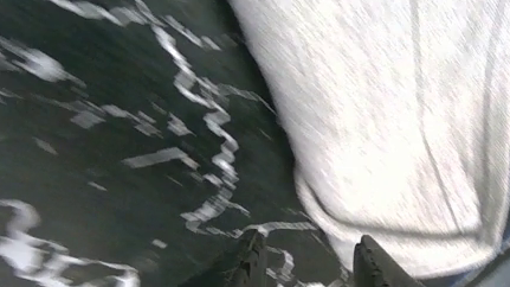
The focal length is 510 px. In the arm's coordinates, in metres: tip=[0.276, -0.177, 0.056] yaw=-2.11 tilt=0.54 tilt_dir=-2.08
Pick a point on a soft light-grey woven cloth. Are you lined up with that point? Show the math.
Soft light-grey woven cloth: pixel (444, 7)
Going straight down, the gripper lands at: (243, 148)
Offset right in the image ≈ 0.070 m
Offset up in the image ≈ 0.036 m
Image right, in the arm's axes = (cos(yaw), sin(yaw)) = (cos(-2.11), sin(-2.11)) = (-0.513, -0.858)
Image up, in the arm's axes = (-sin(yaw), cos(yaw)) = (0.858, -0.513)
Move = offset right · image right + offset up · image up = 0.070 · (-0.513, -0.858) + 0.036 · (0.858, -0.513) = (-0.005, -0.079) m
Goal = tip + move = (0.276, -0.177) + (-0.005, -0.079) = (0.271, -0.256) m
Length of the move = √((-0.005)² + (-0.079)²) = 0.079 m
Lined up (within 0.02 m)? 0.079 ≥ 0.02, so no
